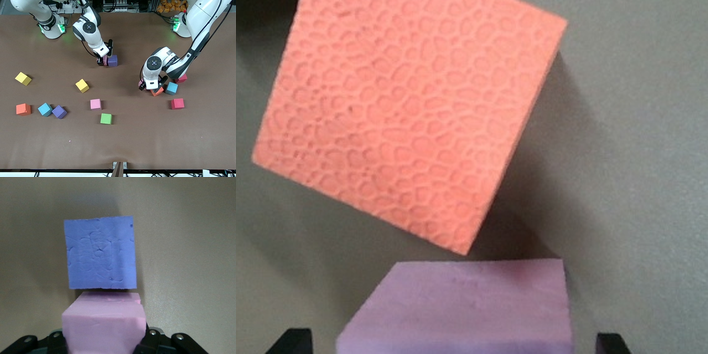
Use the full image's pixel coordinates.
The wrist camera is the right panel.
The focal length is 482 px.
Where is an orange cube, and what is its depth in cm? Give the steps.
Position in the image: (411, 94)
Edge pixels: (287, 42), (518, 139)
Span in pixels = √((518 - 287)² + (139 - 42)²) = 251 px
Physical span ≈ 6.0 cm
Depth = focal length · physical span / span in pixels = 482 · 6.0 / 251 = 11.5 cm
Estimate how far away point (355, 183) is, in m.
0.119
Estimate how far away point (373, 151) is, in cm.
11.7
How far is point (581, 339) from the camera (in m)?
0.185
